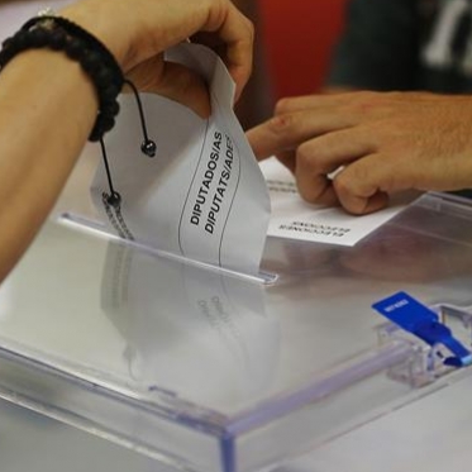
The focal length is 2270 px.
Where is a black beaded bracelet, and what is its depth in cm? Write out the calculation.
Location: (90, 66)
Edges: (37, 18), (146, 155)
Span in the image = sqrt((146 - 37)^2 + (155 - 18)^2) = 175 px
Actual span: about 9.0 cm
Distance from the camera = focal length * actual span / span in the image = 2270 * 9.0 / 175 = 116.7 cm
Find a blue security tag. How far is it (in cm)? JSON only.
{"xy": [424, 325], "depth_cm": 120.1}
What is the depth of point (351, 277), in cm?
127.6
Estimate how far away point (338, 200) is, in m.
1.376
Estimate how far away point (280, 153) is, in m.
1.418
